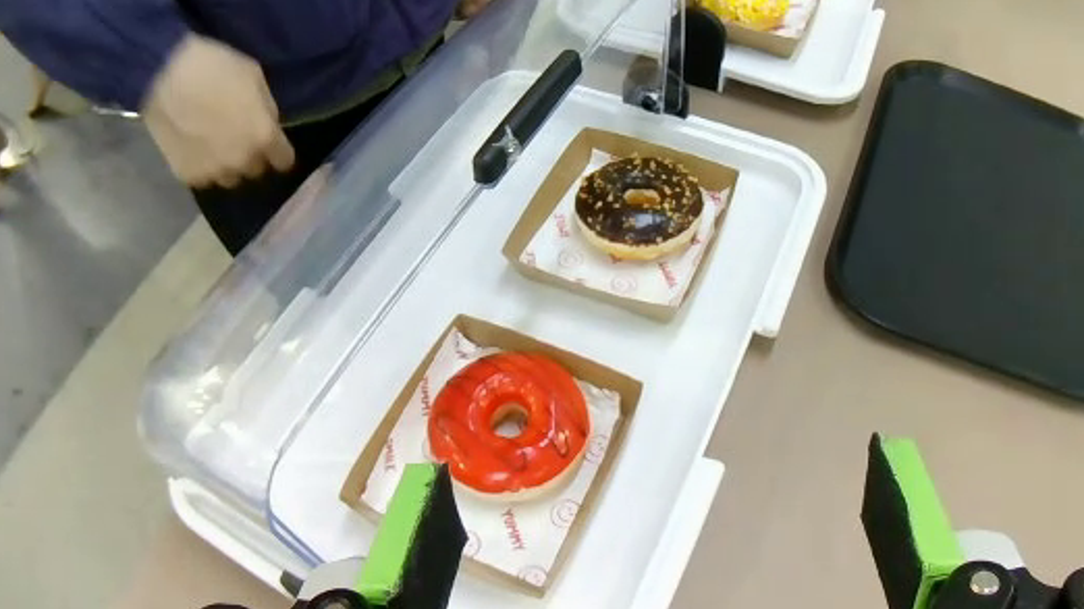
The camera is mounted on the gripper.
What does the donut located at column 636, row 204 measure across? Roughly is fine. Tell me briefly.
Answer: In reality, the donut located at column 636, row 204 is 4 inches wide.
Could you estimate how far the black tray is from the camera? Roughly is fine. Tell me briefly.
Answer: Along the camera's viewing axis, the black tray is 22 inches out.
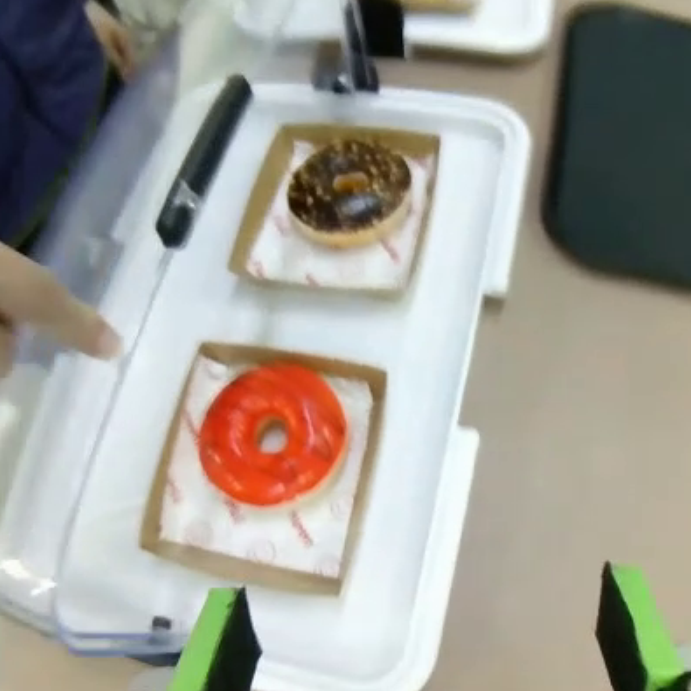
Could you estimate how far the donut located at column 289, row 399 is from the camera? Roughly is fine. Tell me briefly.
Answer: Along the camera's viewing axis, the donut located at column 289, row 399 is 15 inches out.
